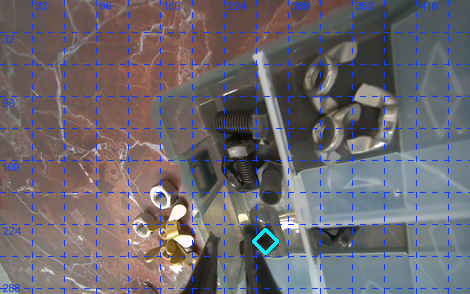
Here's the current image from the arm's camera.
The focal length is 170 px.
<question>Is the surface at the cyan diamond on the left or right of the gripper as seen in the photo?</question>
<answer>Right</answer>
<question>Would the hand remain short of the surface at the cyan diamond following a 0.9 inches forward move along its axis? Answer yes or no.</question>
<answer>Yes</answer>
